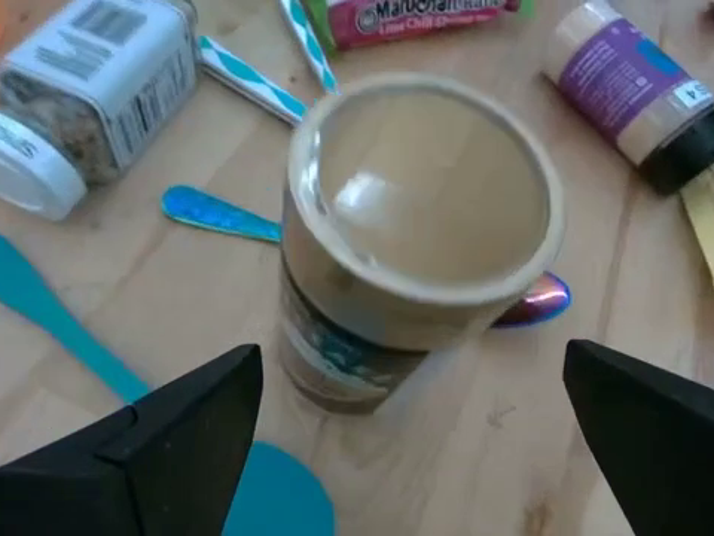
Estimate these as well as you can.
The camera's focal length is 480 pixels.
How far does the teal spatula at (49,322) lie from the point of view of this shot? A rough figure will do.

Around 17 centimetres.

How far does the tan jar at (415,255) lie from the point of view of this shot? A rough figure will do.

Around 9 centimetres.

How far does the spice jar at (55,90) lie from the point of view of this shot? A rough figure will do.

Around 17 centimetres.

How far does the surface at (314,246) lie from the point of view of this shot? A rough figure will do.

Around 9 centimetres.

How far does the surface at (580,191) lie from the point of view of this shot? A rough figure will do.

Around 25 centimetres.

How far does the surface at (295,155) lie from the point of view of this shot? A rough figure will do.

Around 9 centimetres.

